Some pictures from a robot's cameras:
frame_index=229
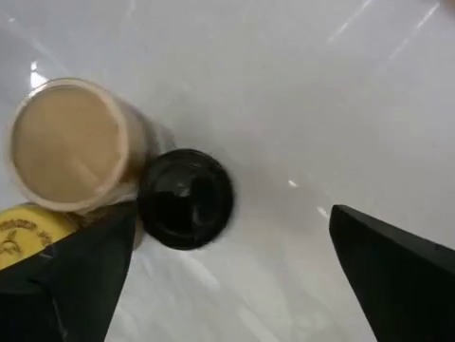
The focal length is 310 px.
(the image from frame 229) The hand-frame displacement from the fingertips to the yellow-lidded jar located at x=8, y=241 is 0.103 meters left, 0.023 meters down and 0.021 meters forward.
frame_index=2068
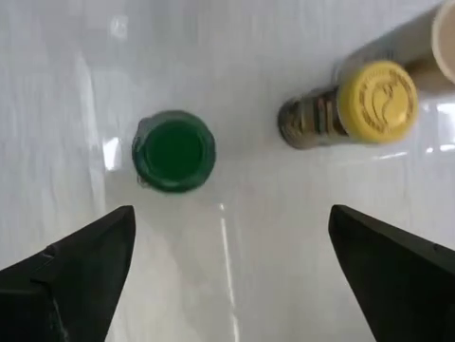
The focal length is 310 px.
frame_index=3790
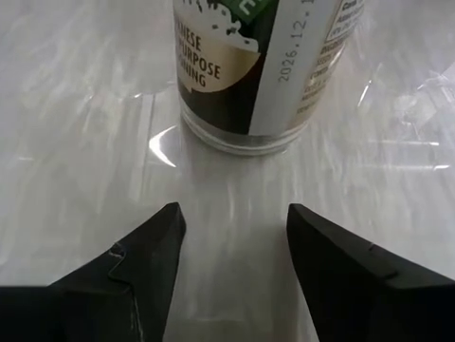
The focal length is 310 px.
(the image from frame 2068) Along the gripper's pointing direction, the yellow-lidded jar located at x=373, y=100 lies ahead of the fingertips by 0.084 meters.
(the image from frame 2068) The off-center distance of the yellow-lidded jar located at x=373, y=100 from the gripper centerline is 0.083 meters right.
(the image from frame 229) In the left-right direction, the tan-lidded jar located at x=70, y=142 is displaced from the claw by 0.072 meters left.
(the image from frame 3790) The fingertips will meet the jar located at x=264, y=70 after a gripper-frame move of 0.005 meters right, 0.052 meters up and 0.005 meters back.
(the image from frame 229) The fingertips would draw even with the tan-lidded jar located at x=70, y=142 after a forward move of 0.033 meters.
